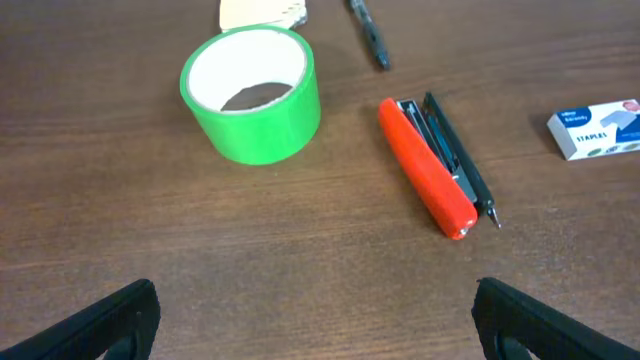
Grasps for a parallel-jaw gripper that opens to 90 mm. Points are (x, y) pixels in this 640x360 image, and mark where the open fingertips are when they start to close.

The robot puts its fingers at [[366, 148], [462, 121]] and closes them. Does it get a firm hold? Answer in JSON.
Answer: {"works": true}

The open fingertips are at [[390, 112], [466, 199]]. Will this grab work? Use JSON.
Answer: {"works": false, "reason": "too_narrow"}

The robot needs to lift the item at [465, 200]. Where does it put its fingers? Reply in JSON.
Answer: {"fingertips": [[387, 178], [475, 150]]}

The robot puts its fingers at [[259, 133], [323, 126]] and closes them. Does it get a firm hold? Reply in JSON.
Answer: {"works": false, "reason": "finger_hits_object"}

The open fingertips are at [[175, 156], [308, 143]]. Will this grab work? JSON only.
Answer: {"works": false, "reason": "slips"}

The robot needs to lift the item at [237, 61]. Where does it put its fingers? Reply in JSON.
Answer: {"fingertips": [[190, 135], [319, 131]]}

